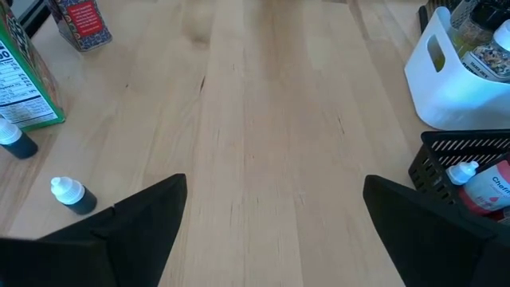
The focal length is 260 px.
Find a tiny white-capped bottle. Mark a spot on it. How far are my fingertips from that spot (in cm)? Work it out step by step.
Where the fingertips would meet: pixel (278, 186), depth ≈ 10.9 cm
Tiny white-capped bottle: pixel (75, 196), depth ≈ 19.7 cm
Ahead = object depth − fingertip depth = 19.7 − 10.9 = 8.8 cm
Right of the fingertips ≈ -14.7 cm
Down from the fingertips ≈ 2.3 cm
Total distance = √(ahead² + right² + down²) = √(8.8² + (-14.7)² + 2.3²) = 17.3 cm
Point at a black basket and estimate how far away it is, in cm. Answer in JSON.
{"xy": [450, 147], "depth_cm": 25.2}
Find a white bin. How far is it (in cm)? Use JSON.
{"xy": [460, 100], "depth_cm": 26.8}
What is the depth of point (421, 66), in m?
0.321
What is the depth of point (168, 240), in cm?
9.0
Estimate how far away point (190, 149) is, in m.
0.264
